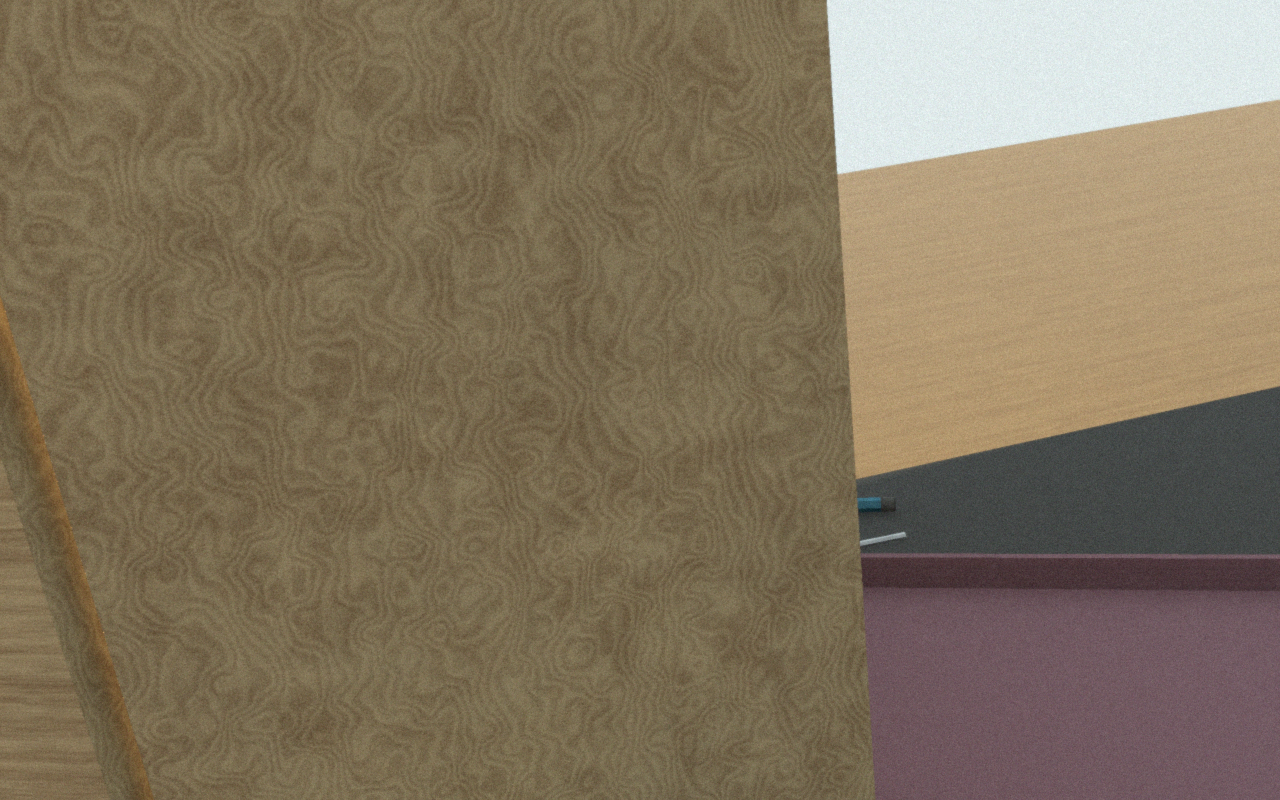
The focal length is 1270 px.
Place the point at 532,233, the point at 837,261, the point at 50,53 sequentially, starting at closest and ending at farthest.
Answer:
the point at 50,53 → the point at 532,233 → the point at 837,261

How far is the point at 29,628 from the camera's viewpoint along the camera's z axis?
0.920 feet

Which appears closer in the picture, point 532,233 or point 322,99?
point 322,99

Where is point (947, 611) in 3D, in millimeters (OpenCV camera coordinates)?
(163, 112, 673)

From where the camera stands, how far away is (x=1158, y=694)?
58.5 cm

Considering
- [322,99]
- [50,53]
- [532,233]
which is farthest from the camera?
[532,233]

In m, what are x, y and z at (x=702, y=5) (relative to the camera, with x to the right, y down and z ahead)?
(0.014, -0.091, 0.293)

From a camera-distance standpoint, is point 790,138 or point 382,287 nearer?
point 382,287

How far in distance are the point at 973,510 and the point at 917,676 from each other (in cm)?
19.0

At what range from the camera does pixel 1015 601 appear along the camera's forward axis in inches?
26.55

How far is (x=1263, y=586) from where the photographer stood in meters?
0.66

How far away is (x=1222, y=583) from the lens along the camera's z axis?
25.96 inches

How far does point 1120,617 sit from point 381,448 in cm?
47.7

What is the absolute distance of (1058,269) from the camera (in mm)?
3744

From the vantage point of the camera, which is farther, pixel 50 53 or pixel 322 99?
pixel 322 99

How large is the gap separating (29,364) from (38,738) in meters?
0.09

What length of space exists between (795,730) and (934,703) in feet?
0.84

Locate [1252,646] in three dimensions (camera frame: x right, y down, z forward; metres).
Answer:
(0.296, 0.119, 0.612)

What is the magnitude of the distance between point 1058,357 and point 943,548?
2.48 m

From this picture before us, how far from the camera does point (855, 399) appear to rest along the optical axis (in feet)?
9.74

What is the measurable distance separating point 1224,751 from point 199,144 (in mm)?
487

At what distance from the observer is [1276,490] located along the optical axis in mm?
762

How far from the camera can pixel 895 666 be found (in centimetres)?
63.1
